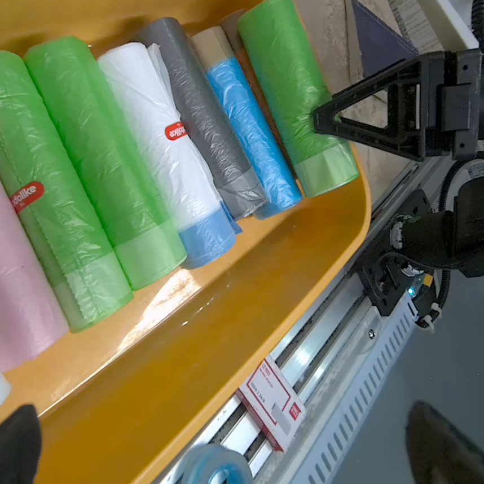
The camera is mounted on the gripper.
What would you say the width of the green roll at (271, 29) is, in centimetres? about 4.6 cm
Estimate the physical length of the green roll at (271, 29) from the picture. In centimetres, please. about 14.2 cm
